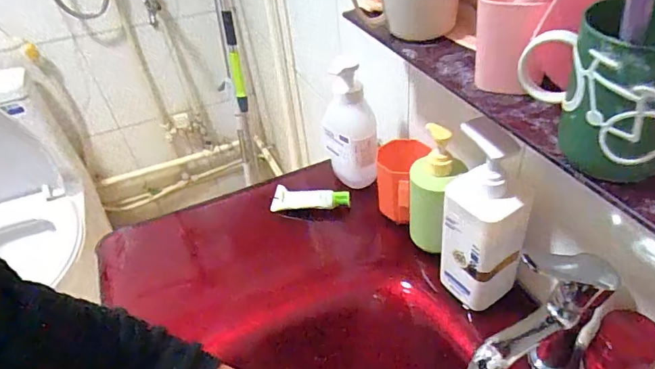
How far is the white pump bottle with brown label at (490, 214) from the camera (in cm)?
51.5
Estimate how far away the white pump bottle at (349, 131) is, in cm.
70.4
